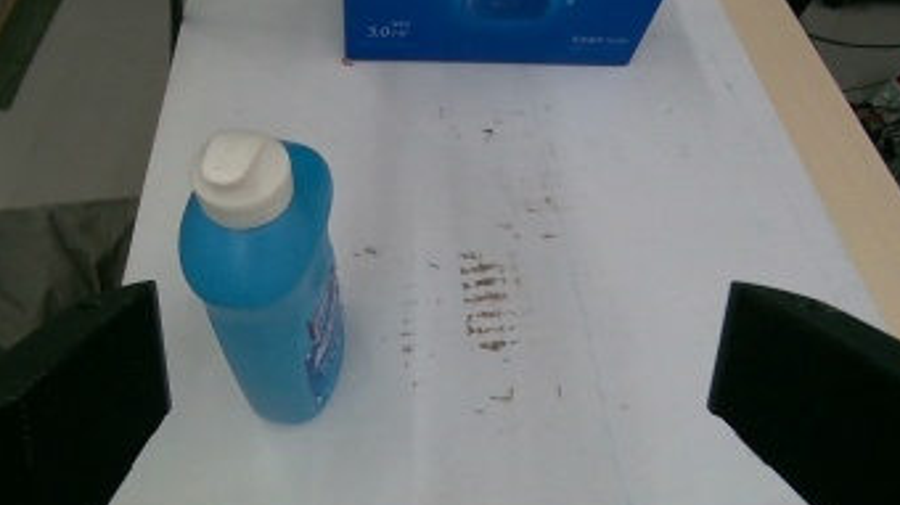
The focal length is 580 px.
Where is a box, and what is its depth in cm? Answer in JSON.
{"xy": [446, 6], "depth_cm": 43.8}
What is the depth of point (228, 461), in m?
0.32
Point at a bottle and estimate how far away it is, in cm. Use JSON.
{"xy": [255, 244], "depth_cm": 19.3}
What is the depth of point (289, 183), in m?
0.19
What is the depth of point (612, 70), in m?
0.49
